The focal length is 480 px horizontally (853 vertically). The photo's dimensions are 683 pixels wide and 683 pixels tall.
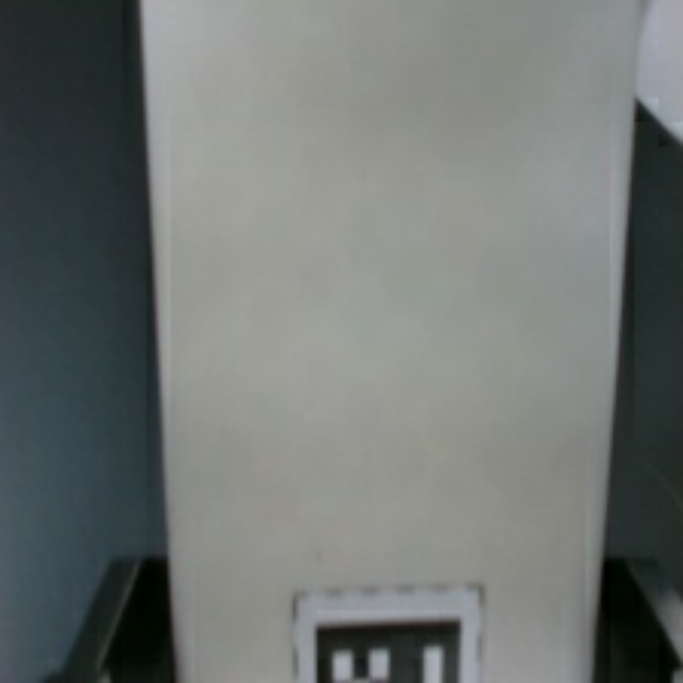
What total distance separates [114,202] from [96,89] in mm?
12

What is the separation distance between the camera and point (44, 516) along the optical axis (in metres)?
0.097

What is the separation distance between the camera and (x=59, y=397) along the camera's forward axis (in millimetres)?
94

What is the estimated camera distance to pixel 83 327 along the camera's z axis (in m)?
0.092

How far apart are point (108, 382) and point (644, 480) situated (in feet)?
0.364

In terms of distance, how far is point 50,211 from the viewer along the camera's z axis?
89mm

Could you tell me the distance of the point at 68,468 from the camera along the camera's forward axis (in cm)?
9.6

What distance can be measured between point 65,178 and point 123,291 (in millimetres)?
15

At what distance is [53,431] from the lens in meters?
0.095

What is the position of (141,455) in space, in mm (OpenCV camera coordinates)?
(-41, 13, 96)

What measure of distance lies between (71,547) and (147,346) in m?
0.029

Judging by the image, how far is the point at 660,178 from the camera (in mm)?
95

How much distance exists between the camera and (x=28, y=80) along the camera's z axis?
0.086 meters

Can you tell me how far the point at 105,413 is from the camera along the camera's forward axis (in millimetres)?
95

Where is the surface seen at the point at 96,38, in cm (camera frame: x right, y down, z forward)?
(-4.5, -3.0, 8.6)

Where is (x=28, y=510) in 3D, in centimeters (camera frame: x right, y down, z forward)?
(-6.3, 2.0, 9.7)
